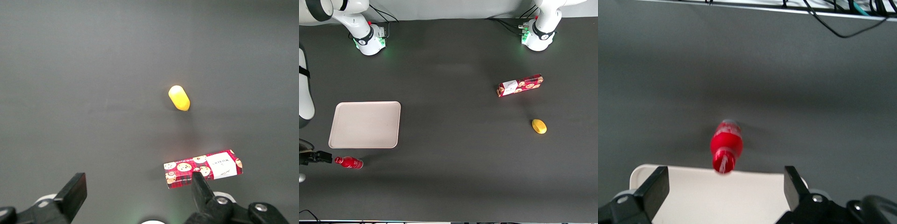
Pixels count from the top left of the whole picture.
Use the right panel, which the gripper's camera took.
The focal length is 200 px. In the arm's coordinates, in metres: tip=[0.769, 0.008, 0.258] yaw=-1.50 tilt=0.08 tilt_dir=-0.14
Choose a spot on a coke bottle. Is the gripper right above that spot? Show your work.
Coke bottle: pixel (726, 145)
Going straight down, the gripper lands at: (729, 131)
Error right in the picture ≈ -0.003 m
Error up in the picture ≈ -0.015 m
Picture right, in the arm's axes = (cos(yaw), sin(yaw)) = (cos(-1.50), sin(-1.50)) = (0.071, -0.997)
Picture up, in the arm's axes = (-sin(yaw), cos(yaw)) = (0.997, 0.071)
Move = error right × picture right + error up × picture up = -0.003 × (0.071, -0.997) + (-0.015) × (0.997, 0.071) = (-0.015, 0.002) m
New position = tip + move = (0.769, 0.008) + (-0.015, 0.002) = (0.754, 0.010) m
Distance to move = √((-0.015)² + 0.002²) = 0.015 m
Lined up (within 0.02 m)? 0.015 < 0.02, so yes
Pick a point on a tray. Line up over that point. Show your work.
Tray: pixel (754, 198)
Going straight down, the gripper lands at: (729, 131)
Error right in the picture ≈ 0.049 m
Error up in the picture ≈ -0.171 m
Picture right, in the arm's axes = (cos(yaw), sin(yaw)) = (cos(-1.50), sin(-1.50)) = (0.071, -0.997)
Picture up, in the arm's axes = (-sin(yaw), cos(yaw)) = (0.997, 0.071)
Move = error right × picture right + error up × picture up = 0.049 × (0.071, -0.997) + (-0.171) × (0.997, 0.071) = (-0.167, -0.061) m
New position = tip + move = (0.769, 0.008) + (-0.167, -0.061) = (0.602, -0.053) m
Distance to move = √((-0.167)² + (-0.061)²) = 0.178 m
Lined up before moving (within 0.02 m)? 0.178 ≥ 0.02, so no
